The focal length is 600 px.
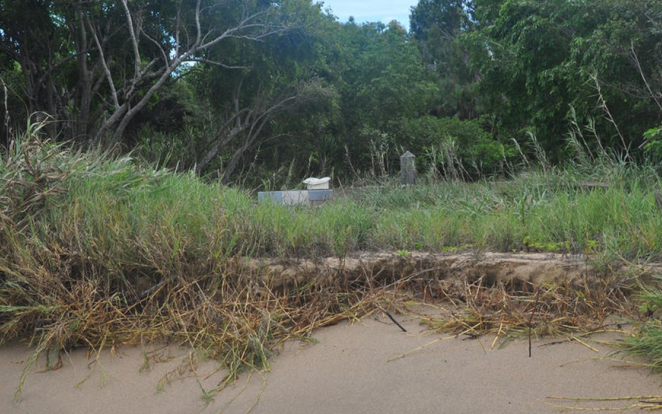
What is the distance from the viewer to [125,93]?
14173 mm

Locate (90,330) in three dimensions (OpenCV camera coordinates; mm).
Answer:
(-1455, 746, 3698)

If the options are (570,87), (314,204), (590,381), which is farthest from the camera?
(570,87)

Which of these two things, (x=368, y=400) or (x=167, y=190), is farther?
(x=167, y=190)

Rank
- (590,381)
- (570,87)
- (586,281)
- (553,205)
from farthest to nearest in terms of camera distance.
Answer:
(570,87)
(553,205)
(586,281)
(590,381)

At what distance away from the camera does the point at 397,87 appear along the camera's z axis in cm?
1980

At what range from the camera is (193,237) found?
4090 mm

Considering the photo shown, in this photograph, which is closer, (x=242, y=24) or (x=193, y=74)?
(x=242, y=24)

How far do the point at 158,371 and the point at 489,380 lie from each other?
1.78 m

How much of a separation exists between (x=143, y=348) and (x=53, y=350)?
0.55m

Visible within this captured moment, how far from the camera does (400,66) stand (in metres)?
20.3

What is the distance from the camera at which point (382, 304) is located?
3858mm

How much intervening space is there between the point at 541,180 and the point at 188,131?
491 inches

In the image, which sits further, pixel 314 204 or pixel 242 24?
pixel 242 24

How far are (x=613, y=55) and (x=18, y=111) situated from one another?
14724 mm

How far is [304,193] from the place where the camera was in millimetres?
7272

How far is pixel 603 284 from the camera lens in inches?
134

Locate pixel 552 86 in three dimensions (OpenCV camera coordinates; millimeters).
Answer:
(5282, -2881, 14178)

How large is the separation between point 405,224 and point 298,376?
1.98 m

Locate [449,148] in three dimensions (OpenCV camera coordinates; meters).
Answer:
(1.49, -0.75, 7.56)

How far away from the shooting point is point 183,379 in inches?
127

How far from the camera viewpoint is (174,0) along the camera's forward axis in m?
14.4

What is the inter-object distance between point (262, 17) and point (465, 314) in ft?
43.6
